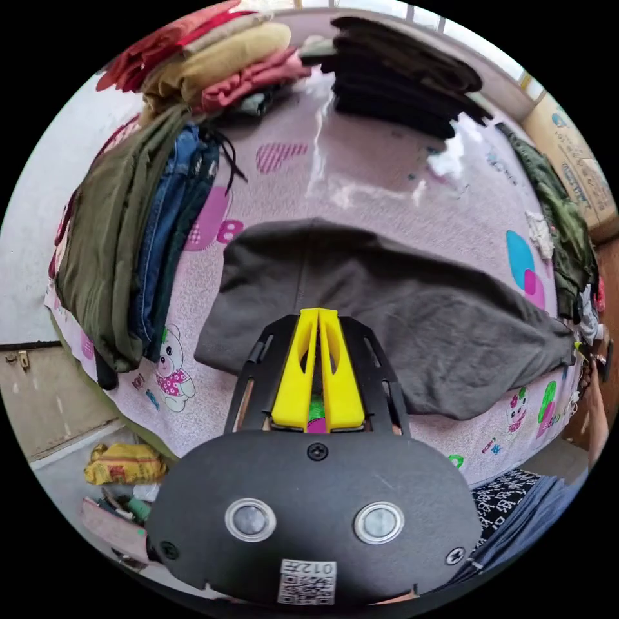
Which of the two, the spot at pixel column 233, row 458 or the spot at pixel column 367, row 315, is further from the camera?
spot at pixel column 367, row 315
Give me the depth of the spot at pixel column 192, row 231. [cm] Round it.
28
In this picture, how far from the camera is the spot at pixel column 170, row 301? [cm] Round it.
27
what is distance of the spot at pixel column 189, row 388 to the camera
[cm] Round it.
26
